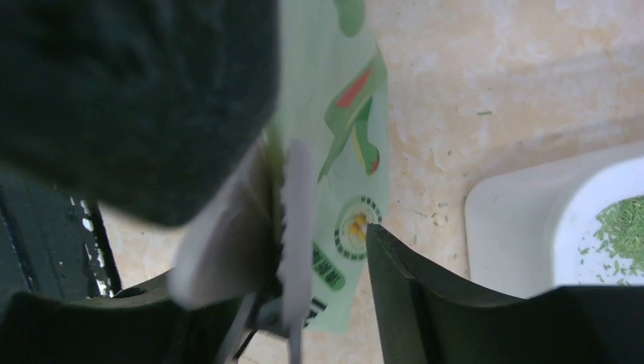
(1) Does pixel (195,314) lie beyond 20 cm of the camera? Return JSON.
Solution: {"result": false}
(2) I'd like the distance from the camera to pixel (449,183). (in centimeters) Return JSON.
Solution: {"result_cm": 32.0}
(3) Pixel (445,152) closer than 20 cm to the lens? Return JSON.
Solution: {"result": false}
